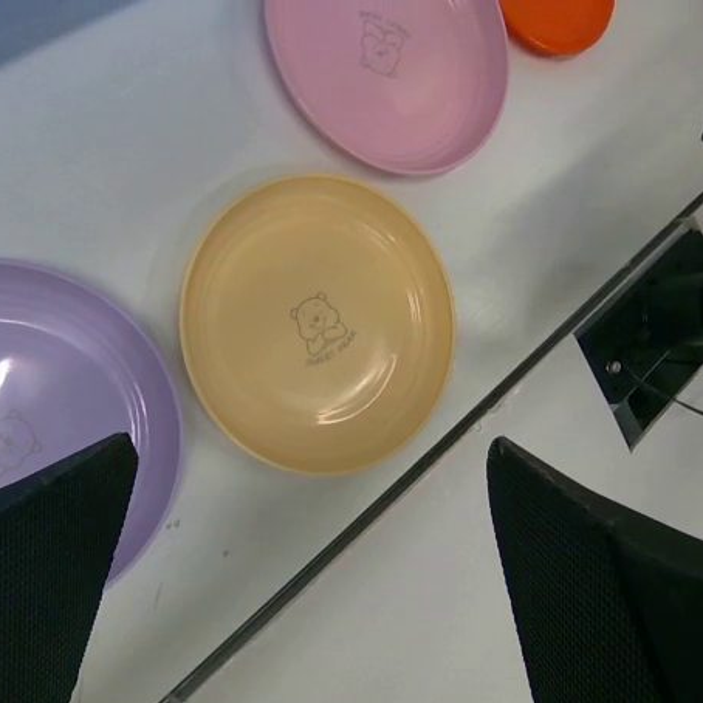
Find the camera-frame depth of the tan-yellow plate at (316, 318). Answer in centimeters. I'd estimate 42.0 centimeters.
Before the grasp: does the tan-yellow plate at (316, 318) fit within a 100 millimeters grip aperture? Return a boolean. False
